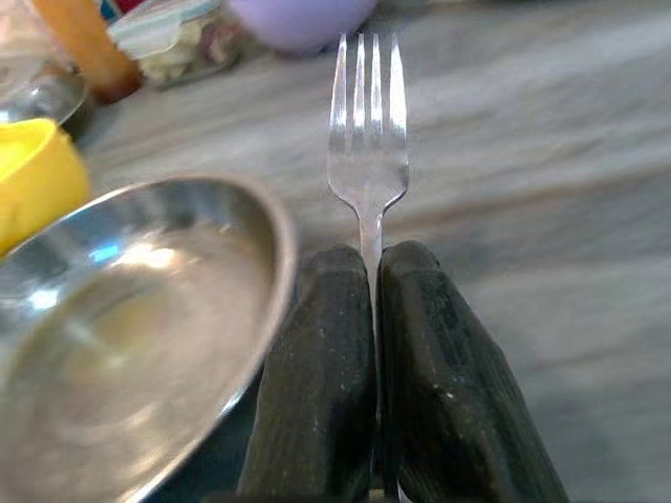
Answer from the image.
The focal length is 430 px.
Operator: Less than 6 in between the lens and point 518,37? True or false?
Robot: false
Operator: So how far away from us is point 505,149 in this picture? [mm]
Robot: 177
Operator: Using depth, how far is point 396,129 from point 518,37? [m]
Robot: 0.154
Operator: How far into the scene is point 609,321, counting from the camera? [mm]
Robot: 114
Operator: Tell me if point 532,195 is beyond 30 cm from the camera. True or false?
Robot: false
